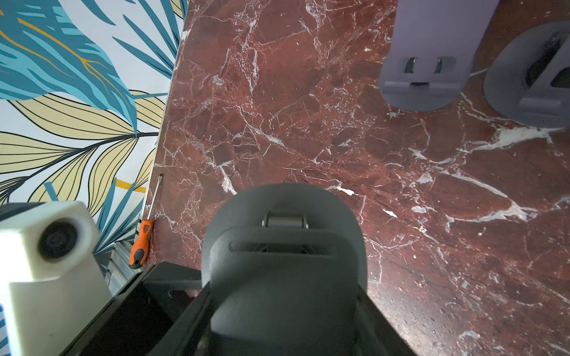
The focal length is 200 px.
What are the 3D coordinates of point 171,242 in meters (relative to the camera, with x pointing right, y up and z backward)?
(-0.221, -0.127, -0.409)

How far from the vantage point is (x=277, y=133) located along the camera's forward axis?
306mm

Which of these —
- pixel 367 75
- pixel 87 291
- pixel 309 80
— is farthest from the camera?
pixel 309 80

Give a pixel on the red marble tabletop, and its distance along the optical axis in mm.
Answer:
(308,123), 282 mm

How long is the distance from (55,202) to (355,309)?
0.161m

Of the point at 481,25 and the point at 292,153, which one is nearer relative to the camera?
the point at 481,25

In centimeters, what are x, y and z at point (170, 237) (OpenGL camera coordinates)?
(-22.6, -11.9, -41.3)

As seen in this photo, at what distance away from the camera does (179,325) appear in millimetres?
68

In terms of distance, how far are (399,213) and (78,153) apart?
57.5cm

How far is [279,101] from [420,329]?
31.2 cm

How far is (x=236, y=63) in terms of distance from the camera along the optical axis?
1.156 feet

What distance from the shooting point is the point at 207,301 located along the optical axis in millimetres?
80

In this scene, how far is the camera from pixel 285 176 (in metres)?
0.295

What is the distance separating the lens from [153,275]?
151 millimetres

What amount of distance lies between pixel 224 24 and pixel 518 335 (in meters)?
0.539

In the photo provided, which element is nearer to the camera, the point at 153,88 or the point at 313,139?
the point at 313,139

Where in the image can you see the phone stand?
(284, 246)

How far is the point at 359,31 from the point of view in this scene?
0.256 meters

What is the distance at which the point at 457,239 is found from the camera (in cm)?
20.0
